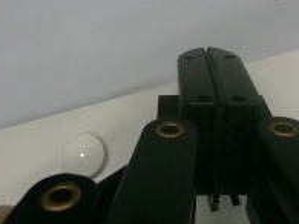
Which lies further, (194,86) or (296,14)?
(296,14)

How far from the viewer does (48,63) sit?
163mm

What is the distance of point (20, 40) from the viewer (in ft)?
0.56

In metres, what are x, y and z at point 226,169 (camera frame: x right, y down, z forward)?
(0.020, 0.015, 0.085)

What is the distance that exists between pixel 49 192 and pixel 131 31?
0.358 ft

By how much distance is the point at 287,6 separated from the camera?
14.6 centimetres

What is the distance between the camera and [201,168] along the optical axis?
8.6 cm

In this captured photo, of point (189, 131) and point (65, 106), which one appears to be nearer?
point (189, 131)

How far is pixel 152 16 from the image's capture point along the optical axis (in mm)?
160

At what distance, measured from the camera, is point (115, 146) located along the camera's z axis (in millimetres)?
111

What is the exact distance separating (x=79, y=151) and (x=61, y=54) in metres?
0.07

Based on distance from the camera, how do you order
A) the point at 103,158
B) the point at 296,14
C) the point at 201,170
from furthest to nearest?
the point at 296,14
the point at 103,158
the point at 201,170

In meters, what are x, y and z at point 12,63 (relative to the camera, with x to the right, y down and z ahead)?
(-0.066, -0.024, 0.167)

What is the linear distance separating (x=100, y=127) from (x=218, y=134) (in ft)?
0.15

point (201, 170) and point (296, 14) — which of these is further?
point (296, 14)

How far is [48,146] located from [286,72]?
3.27 inches

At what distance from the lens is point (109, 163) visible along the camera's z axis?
11.0 cm

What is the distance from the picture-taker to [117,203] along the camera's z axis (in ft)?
0.19

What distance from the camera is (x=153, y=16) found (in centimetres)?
15.9

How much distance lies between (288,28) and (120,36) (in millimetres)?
78

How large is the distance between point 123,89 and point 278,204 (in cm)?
9.7

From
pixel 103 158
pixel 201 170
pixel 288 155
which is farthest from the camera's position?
pixel 103 158

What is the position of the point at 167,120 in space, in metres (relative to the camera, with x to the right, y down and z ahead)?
(0.005, 0.002, 0.081)
